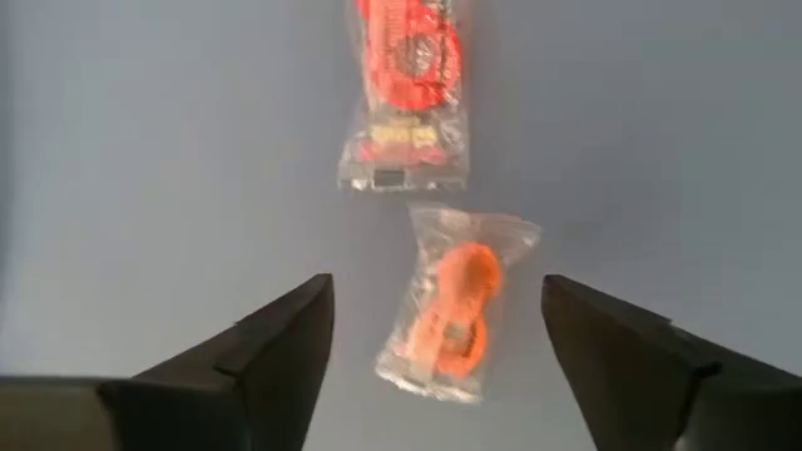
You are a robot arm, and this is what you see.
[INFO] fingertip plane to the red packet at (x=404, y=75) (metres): 0.015
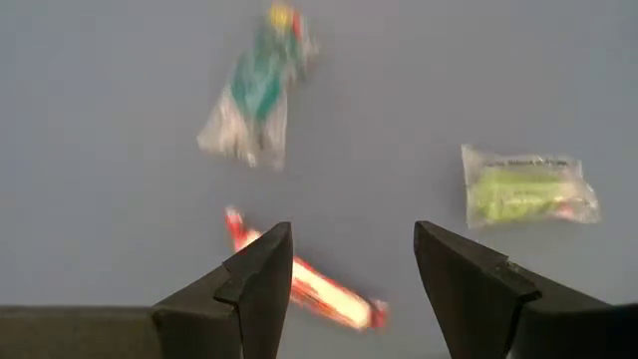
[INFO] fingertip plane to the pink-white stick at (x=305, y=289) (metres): 0.017
